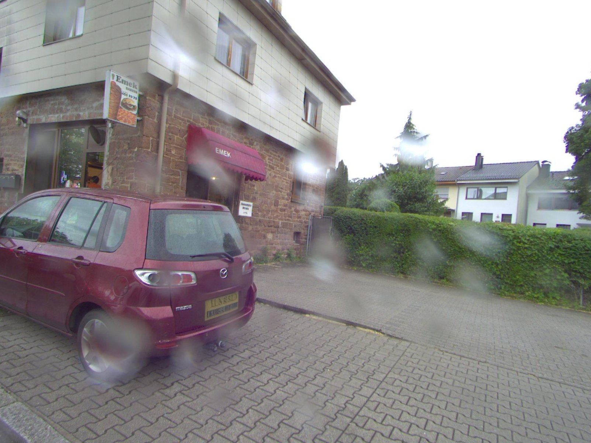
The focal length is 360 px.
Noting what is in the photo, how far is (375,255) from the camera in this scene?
41.7 ft

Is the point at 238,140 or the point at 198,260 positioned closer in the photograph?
the point at 198,260

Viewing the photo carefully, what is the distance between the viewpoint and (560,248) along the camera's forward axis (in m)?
10.5

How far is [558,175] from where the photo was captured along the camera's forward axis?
135ft

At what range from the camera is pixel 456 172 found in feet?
146

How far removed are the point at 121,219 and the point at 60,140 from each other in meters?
7.78

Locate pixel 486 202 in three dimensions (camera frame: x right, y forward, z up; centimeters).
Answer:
(2015, 3884, 191)

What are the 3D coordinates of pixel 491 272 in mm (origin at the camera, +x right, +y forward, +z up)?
(5962, 11100, -1502)

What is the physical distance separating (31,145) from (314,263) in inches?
362

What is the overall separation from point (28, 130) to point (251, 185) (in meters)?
5.99

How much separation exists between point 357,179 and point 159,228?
56445mm

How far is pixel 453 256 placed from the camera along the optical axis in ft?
37.9

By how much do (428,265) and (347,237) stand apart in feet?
9.58

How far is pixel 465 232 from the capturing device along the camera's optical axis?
37.8ft

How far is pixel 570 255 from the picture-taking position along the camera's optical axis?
10.3m

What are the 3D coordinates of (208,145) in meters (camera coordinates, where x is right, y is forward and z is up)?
(-1.93, 8.16, 1.63)

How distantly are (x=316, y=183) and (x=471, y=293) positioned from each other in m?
6.89

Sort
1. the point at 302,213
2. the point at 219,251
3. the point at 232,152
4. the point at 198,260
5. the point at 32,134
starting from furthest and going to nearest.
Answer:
1. the point at 302,213
2. the point at 32,134
3. the point at 232,152
4. the point at 219,251
5. the point at 198,260

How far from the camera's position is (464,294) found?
1029cm

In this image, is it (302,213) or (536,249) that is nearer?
(536,249)

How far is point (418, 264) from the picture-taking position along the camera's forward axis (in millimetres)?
12044

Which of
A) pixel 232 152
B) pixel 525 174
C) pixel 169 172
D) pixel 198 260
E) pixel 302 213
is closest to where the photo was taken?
pixel 198 260
